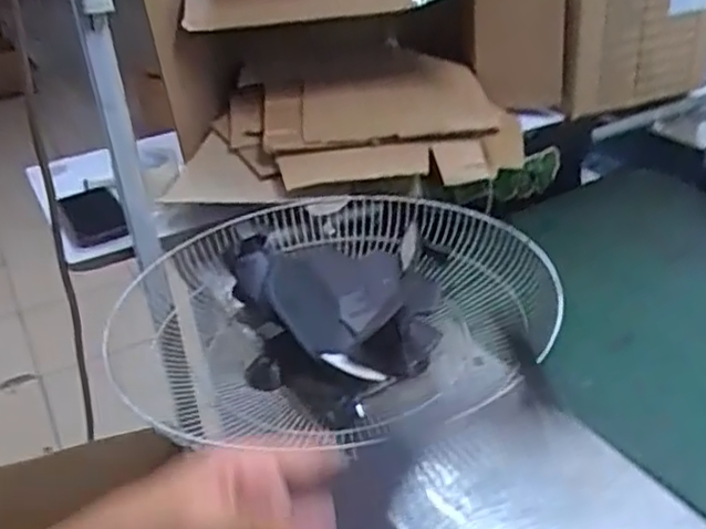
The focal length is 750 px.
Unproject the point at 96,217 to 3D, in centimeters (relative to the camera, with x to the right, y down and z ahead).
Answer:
(-39.8, -7.3, 115.8)

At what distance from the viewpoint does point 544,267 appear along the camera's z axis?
74.1cm

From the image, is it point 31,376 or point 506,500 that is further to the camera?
point 31,376

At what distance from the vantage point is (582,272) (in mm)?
899

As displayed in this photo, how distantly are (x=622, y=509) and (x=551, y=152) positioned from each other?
678 mm

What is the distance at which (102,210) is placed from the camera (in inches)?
45.14

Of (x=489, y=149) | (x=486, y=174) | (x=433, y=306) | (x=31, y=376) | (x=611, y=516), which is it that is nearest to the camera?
(x=611, y=516)

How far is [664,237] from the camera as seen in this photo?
3.393 feet

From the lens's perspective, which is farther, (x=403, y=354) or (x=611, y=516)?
(x=403, y=354)

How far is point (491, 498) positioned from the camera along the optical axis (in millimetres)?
589

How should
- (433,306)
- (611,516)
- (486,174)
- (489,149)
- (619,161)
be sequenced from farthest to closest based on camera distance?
(619,161)
(489,149)
(486,174)
(433,306)
(611,516)

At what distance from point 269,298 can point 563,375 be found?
31.1 cm

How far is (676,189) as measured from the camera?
1151mm

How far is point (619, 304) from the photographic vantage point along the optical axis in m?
0.865

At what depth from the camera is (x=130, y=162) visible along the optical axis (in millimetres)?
1028

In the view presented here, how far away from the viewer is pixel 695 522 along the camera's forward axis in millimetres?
550

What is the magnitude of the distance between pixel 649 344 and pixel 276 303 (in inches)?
15.84

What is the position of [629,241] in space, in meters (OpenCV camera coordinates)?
(0.373, -0.031, 1.009)

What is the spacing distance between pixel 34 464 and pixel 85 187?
0.462 meters

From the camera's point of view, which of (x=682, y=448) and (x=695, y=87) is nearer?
(x=682, y=448)

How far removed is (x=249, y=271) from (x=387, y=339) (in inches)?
8.12

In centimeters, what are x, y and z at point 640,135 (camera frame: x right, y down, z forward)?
(48.4, -21.7, 125.7)

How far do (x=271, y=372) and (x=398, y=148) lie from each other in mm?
442
